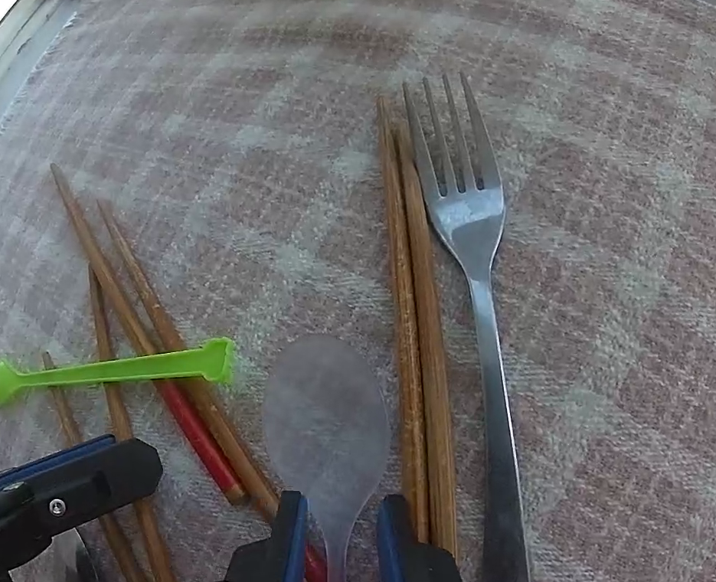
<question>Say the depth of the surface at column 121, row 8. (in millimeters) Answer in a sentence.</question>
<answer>The surface at column 121, row 8 lies at roughly 275 millimeters from the camera.</answer>
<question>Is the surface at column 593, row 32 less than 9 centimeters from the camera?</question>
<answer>no</answer>
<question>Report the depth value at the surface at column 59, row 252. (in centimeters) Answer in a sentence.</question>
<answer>The depth of the surface at column 59, row 252 is 20 centimeters.</answer>
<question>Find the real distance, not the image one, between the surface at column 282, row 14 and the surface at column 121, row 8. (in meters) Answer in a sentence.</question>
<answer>Going straight from the surface at column 282, row 14 to the surface at column 121, row 8 covers 0.18 meters.</answer>
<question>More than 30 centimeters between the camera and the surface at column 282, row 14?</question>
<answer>no</answer>
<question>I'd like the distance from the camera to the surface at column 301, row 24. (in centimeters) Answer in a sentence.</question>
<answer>In this image, the depth of the surface at column 301, row 24 is roughly 19 centimeters.</answer>
